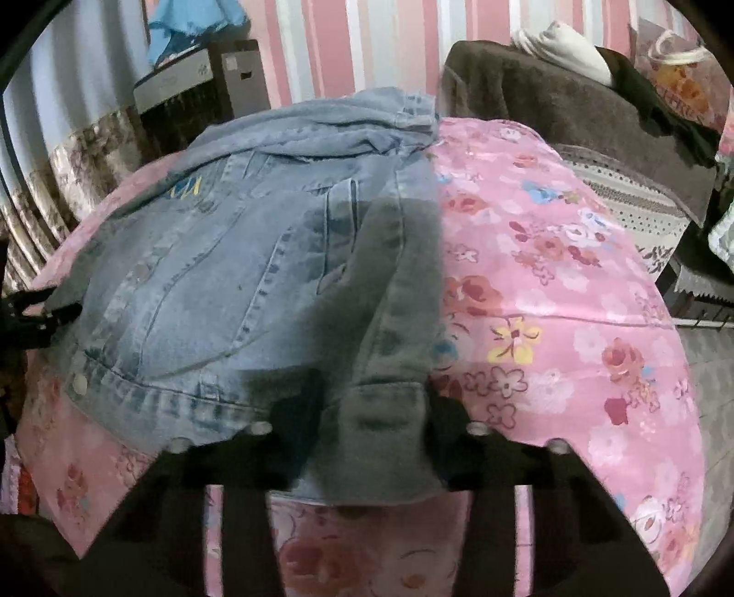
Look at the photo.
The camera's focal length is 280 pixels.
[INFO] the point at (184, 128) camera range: 63.6 cm
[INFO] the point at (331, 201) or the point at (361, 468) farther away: the point at (331, 201)
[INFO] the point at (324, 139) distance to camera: 27.6 cm
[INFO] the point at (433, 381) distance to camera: 12.2 cm
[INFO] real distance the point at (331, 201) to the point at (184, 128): 86.0 cm
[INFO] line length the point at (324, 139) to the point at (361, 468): 30.8 cm
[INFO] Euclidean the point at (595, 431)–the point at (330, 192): 22.7 cm
